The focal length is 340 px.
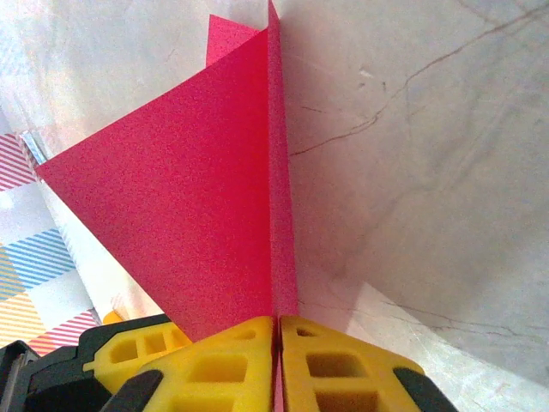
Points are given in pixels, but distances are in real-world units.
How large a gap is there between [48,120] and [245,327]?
1.045 ft

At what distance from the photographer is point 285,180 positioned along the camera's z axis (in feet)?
0.322

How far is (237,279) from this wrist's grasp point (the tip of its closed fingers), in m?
0.025

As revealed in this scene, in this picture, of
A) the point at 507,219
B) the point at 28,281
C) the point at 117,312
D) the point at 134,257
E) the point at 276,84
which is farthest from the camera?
the point at 28,281

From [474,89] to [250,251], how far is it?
0.073 meters

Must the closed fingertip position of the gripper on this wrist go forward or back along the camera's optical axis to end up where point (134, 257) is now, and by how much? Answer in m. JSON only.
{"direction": "forward", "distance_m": 0.018}

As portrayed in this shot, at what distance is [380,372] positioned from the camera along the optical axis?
6.2 cm

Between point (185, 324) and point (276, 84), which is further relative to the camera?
point (185, 324)

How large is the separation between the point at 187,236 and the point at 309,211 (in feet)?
0.129

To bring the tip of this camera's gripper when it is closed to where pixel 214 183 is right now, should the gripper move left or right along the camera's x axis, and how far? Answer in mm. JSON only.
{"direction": "left", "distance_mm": 18}

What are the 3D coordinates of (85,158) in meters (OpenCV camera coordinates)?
(-0.057, -0.015, 0.102)

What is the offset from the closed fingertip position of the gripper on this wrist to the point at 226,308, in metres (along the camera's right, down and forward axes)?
(-0.017, 0.000, 0.023)

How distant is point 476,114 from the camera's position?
6.2 cm

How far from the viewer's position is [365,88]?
76mm

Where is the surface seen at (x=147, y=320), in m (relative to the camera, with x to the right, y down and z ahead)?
(-0.054, 0.050, 0.147)

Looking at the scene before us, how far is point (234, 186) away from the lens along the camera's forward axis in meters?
0.101

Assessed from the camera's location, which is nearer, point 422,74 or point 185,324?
point 422,74

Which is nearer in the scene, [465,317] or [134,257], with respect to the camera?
[465,317]

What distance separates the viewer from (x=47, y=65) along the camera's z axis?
0.245 m

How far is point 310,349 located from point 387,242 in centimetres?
3.4

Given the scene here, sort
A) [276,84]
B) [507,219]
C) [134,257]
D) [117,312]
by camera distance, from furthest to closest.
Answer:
[117,312] → [134,257] → [276,84] → [507,219]

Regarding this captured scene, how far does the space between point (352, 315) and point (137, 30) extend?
0.137 meters

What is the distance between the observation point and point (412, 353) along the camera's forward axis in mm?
95

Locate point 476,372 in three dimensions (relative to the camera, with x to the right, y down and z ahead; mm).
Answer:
(51, 41, 83)

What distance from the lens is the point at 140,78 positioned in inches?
5.90

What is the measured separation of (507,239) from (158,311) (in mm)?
270

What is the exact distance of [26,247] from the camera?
575mm
